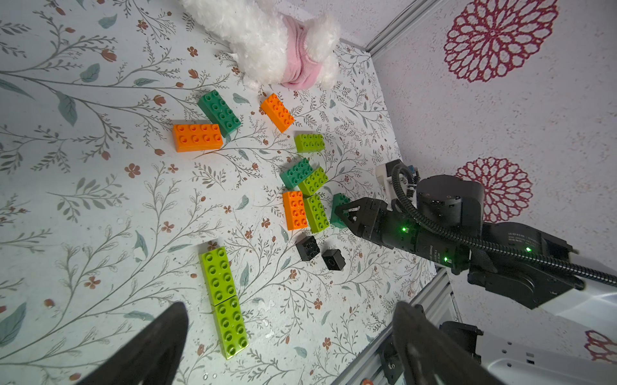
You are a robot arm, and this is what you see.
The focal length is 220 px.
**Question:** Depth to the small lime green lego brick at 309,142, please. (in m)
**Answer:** 0.44 m

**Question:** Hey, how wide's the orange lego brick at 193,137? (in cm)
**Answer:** 4 cm

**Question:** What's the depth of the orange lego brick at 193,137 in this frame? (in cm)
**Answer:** 31 cm

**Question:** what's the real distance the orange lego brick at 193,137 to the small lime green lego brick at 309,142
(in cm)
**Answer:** 22 cm

